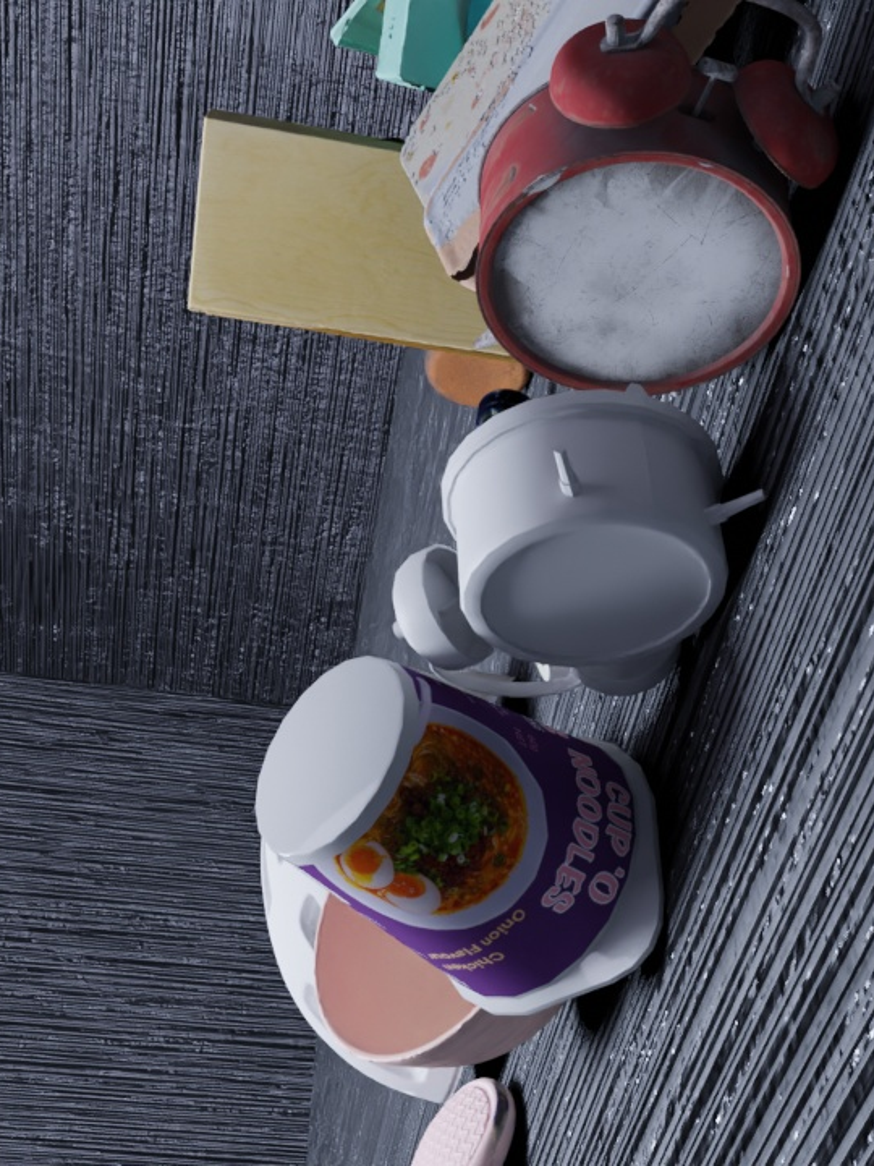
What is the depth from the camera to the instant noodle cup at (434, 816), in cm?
58.0
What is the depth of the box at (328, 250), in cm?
101.7
